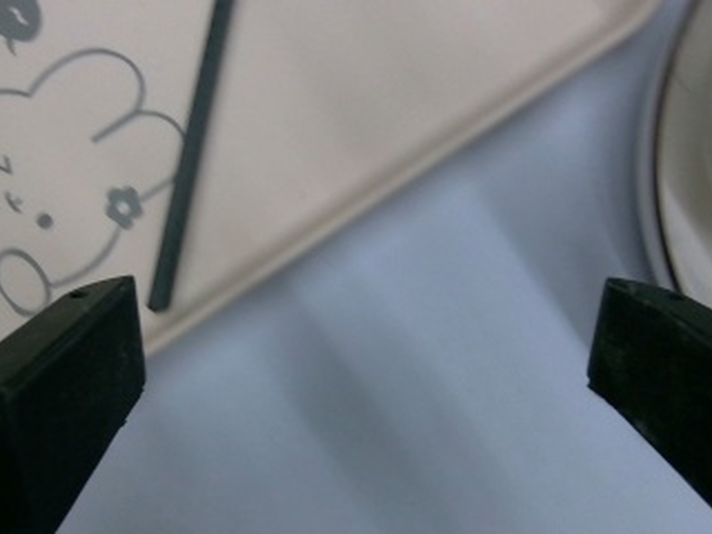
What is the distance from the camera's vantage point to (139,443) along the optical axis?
5.72 inches

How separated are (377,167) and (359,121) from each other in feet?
0.050

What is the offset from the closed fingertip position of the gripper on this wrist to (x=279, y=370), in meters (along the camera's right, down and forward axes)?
(-0.025, 0.026, 0.037)

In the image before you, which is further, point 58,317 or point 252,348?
point 252,348

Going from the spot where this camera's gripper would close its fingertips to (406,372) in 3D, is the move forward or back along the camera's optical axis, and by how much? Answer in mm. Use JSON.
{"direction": "forward", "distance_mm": 42}

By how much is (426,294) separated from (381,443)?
0.050 meters

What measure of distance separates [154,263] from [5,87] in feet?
0.223

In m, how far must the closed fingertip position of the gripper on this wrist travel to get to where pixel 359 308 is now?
0.041

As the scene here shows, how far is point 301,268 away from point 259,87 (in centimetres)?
5.6

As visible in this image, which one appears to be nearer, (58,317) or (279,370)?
(58,317)

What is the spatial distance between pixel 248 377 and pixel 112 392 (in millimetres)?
72

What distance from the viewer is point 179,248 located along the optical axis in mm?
144

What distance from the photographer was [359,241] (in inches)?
5.99

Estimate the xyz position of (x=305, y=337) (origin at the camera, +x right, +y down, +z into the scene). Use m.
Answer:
(-0.016, 0.022, 0.151)

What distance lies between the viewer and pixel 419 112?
14.9cm

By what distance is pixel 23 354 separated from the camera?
6.1 centimetres

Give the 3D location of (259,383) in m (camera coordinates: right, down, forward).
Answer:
(-0.030, 0.036, 0.149)

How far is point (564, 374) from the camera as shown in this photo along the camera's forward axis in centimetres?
16.1

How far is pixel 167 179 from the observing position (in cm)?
14.3

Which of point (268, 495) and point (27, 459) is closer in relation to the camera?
point (27, 459)

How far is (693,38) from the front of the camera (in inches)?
5.25

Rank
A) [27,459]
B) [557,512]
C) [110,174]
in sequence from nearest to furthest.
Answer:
1. [27,459]
2. [110,174]
3. [557,512]

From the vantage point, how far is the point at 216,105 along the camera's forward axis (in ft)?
0.472

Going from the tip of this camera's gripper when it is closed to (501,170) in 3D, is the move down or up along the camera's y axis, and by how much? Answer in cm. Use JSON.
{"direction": "up", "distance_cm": 3.7}

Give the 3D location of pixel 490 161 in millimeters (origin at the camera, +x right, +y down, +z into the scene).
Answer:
(42, -34, 156)

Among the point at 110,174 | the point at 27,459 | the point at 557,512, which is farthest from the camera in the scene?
the point at 557,512

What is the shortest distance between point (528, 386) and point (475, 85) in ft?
0.316
